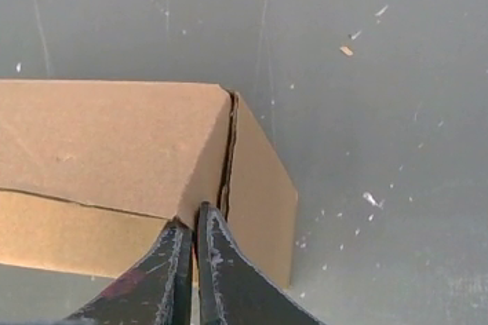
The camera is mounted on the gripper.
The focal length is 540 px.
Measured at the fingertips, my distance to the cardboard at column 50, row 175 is 6cm.
